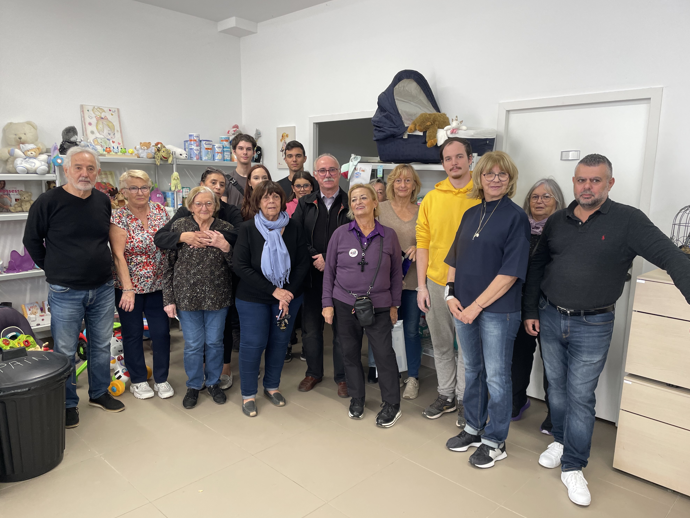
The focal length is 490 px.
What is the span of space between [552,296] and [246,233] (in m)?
1.74

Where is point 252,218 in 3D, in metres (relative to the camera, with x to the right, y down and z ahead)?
(-0.60, -0.27, 3.20)

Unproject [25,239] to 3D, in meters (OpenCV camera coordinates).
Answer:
(-1.76, -0.11, 2.73)

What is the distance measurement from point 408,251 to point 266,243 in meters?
0.93

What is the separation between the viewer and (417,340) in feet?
11.4

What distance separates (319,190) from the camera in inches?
137

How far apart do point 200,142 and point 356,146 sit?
1.91 metres

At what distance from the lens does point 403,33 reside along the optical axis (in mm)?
4127

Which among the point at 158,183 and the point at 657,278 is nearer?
the point at 657,278

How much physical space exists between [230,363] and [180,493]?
1.63 m

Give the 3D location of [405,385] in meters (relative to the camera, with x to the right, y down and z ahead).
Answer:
(0.45, 0.94, 3.66)

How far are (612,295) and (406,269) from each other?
1306mm

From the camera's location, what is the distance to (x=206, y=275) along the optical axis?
3035mm

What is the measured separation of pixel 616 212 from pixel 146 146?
4.26 meters

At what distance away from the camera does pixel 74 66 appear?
456 cm

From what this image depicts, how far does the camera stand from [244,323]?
306 centimetres

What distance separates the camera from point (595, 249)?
7.51ft

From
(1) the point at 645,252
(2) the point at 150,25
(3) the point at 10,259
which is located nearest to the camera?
(1) the point at 645,252

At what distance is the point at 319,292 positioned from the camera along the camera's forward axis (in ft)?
11.1

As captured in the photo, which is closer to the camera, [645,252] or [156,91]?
[645,252]

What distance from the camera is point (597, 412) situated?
3.26 meters

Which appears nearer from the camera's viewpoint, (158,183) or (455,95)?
(455,95)

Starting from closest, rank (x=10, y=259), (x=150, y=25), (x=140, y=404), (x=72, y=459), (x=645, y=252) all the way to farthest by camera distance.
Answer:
(x=645, y=252) < (x=72, y=459) < (x=140, y=404) < (x=10, y=259) < (x=150, y=25)
